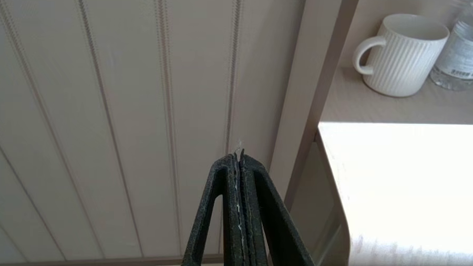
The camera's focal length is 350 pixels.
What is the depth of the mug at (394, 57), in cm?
50.9
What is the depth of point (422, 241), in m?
0.373
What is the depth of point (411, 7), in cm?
52.8
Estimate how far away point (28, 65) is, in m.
0.611
